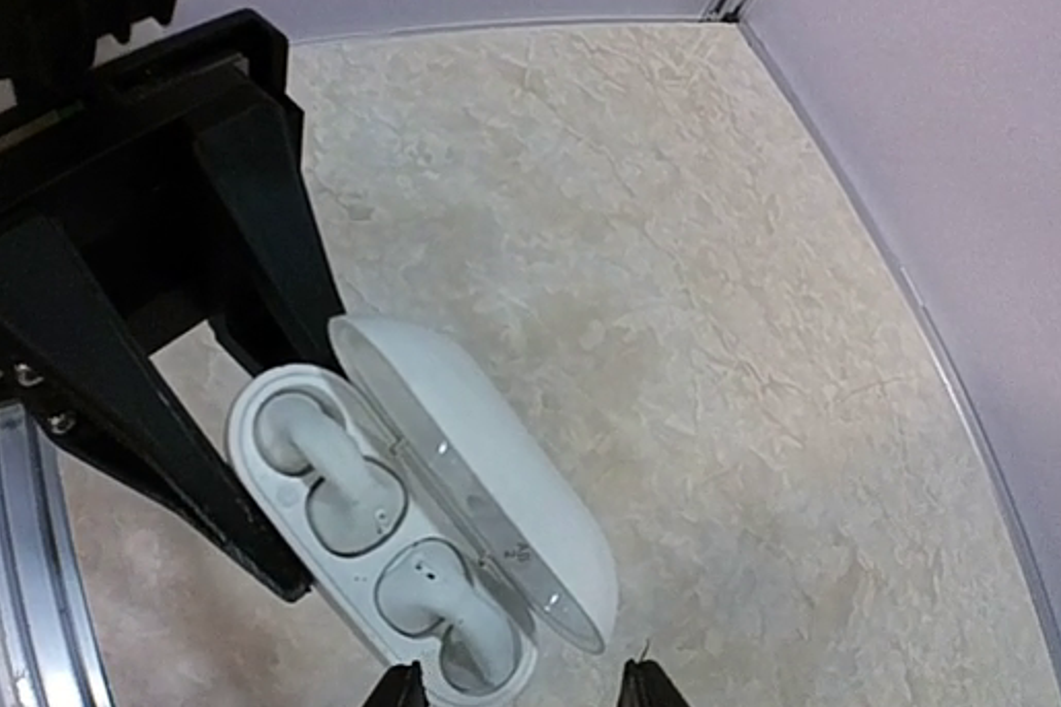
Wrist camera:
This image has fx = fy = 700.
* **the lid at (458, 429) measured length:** 6 centimetres.
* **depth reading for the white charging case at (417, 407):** 10 centimetres.
